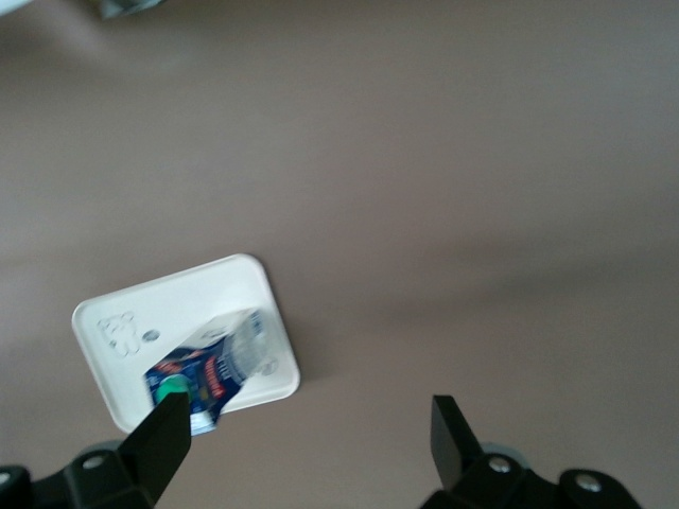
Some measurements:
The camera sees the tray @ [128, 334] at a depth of 61.7 centimetres.
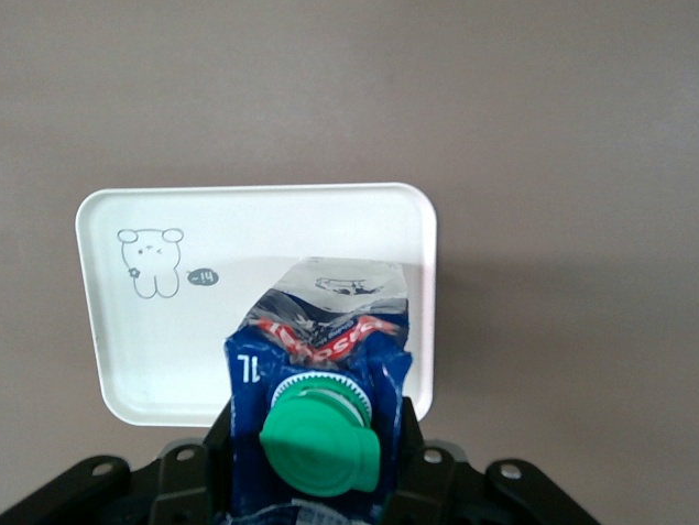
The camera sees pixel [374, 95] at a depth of 34.0 centimetres.
